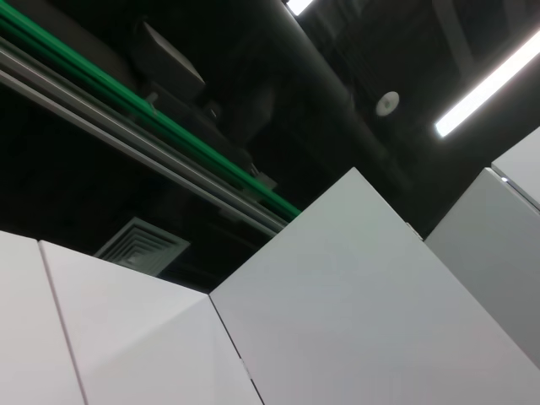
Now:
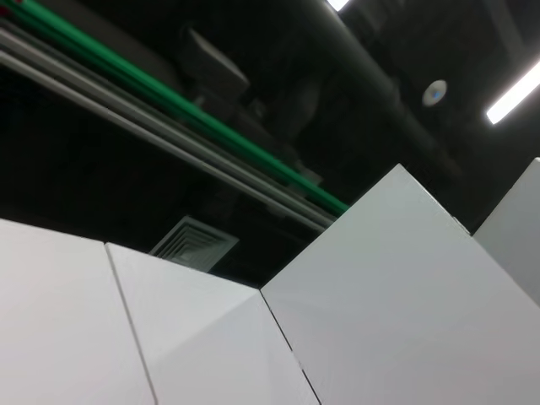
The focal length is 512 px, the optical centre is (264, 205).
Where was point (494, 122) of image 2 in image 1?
[442, 135]
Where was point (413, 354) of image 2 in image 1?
[365, 362]
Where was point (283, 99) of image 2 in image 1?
[239, 102]
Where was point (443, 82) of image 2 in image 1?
[396, 93]
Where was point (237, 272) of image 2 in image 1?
[187, 276]
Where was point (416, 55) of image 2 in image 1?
[371, 65]
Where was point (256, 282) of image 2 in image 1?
[205, 287]
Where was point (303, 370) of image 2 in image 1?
[251, 379]
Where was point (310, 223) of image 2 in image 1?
[264, 228]
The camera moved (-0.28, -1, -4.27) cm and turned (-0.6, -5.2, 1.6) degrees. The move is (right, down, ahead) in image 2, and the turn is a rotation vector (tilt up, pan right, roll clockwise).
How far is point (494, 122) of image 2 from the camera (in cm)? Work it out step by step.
In image 1: (442, 135)
Lens distortion: small
With the camera's turn undone = (442, 135) rotated by (0.6, 5.2, -1.6) degrees = (494, 121)
Shift in y = 121 - 122 = -1 px, too small to triangulate
Depth ≈ 395.9 cm
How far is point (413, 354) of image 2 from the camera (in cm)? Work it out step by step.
In image 1: (365, 362)
Lens distortion: small
With the camera's turn undone = (365, 362) rotated by (0.6, 5.2, -1.6) degrees = (418, 356)
Shift in x = 418 - 413 = 5 px, too small to triangulate
Depth ≈ 86.9 cm
